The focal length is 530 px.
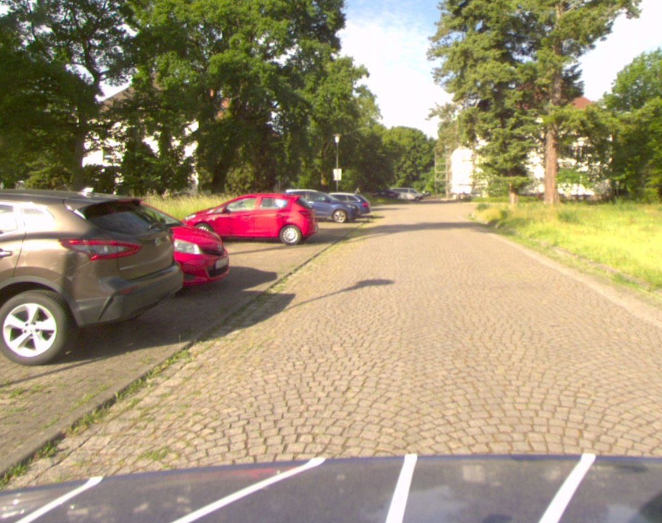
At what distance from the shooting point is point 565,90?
3347 centimetres

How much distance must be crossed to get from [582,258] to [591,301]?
4410 millimetres

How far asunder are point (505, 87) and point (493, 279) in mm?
28556

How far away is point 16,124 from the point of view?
33.1 meters

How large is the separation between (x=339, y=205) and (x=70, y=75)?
17.2 metres

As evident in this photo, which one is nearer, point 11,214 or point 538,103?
point 11,214

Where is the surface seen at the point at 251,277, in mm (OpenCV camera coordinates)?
(-1409, 272, 10756)

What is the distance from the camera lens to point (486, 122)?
3593 centimetres

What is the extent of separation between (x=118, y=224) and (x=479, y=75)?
3067 cm

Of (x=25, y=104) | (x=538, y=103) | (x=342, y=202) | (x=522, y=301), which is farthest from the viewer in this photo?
(x=538, y=103)

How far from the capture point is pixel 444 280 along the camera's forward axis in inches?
374

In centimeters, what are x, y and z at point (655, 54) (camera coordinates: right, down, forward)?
(3714, -2326, 5246)

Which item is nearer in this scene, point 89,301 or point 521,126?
point 89,301

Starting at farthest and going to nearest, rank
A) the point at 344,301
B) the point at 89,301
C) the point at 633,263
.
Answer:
1. the point at 633,263
2. the point at 344,301
3. the point at 89,301

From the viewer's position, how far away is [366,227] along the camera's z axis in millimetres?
24001

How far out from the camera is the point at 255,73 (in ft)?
133

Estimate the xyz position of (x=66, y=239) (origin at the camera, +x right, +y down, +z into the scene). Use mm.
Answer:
(-2362, -235, 5318)

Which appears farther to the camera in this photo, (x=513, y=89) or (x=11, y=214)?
(x=513, y=89)

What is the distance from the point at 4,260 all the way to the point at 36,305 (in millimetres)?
513

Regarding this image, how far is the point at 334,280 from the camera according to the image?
10.1m

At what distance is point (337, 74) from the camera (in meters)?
51.0

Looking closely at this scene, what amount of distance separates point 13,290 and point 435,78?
127 ft

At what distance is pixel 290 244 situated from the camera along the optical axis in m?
15.4
